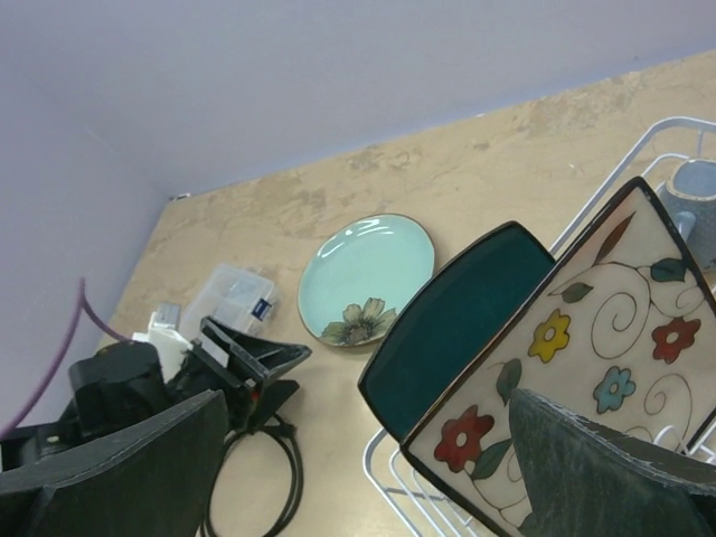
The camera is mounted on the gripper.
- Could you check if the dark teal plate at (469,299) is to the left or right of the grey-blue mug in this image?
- Left
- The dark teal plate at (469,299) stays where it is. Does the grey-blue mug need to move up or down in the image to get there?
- Down
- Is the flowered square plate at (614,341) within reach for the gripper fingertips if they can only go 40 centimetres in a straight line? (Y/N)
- Y
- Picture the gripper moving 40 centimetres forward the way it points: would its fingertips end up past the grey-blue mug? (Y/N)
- Y
